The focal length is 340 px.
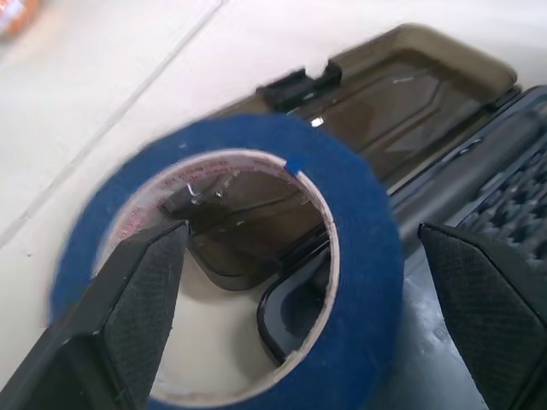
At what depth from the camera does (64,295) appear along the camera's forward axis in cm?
10.8

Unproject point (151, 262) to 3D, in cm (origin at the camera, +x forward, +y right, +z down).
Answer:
(7.3, -2.7, 1.2)

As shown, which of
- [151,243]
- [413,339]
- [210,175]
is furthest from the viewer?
[210,175]

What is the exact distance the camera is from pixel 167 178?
12.3cm

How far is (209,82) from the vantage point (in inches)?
7.48

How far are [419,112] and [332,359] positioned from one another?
0.134 m

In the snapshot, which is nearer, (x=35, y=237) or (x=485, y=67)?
(x=35, y=237)

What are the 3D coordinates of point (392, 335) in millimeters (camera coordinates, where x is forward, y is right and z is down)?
(87, 30, 33)

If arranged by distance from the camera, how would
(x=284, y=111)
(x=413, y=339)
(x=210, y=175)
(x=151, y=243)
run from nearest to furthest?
(x=151, y=243), (x=413, y=339), (x=210, y=175), (x=284, y=111)

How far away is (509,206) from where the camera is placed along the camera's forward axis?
12.7 centimetres

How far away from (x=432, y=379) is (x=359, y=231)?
4.5cm

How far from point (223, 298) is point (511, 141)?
0.453 feet

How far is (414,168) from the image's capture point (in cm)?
14.8

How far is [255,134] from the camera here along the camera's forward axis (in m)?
0.121

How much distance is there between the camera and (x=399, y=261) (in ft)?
0.309

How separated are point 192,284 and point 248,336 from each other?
28mm

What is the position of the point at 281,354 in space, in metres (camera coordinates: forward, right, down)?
(0.102, 0.002, 0.045)

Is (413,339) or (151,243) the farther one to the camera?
(413,339)

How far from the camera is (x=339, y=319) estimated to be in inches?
3.51

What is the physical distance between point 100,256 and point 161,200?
29mm

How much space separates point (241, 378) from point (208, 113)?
0.416 ft

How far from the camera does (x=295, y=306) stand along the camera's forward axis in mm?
110
